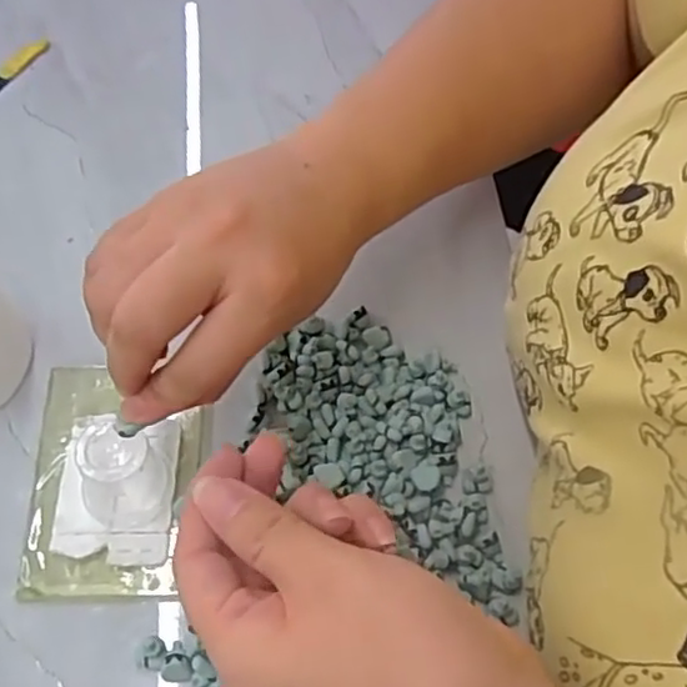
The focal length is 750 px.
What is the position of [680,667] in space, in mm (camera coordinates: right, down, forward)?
(87, 86, 195)

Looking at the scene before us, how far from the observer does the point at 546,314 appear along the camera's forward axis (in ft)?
0.904

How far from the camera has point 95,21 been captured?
1.606ft

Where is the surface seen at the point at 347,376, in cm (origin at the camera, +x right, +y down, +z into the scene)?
(0.1, 1.7, 34.2)

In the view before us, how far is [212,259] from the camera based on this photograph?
0.788 feet

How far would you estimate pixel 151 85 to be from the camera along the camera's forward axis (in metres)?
0.456

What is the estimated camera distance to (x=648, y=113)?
0.266 meters

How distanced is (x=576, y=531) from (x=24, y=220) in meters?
0.308

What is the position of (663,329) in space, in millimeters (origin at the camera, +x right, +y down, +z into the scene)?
(93, -2, 231)

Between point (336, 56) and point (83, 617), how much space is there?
0.355 m

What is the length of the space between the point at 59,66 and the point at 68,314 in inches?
7.09

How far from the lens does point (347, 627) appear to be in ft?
0.626

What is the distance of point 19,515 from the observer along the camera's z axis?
0.305 m

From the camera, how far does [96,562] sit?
0.290 metres

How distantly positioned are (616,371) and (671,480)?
0.125 ft

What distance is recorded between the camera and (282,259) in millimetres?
249
